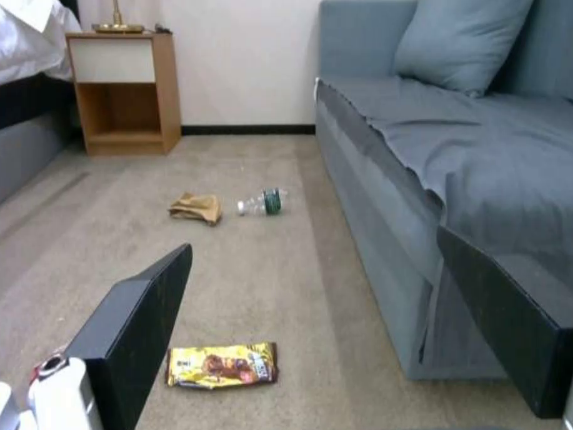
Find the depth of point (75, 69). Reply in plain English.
About 1428 mm from the camera.
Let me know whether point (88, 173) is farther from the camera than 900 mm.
Yes
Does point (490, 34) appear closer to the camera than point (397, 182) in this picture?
No
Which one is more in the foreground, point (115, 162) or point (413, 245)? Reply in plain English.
Looks like point (413, 245).
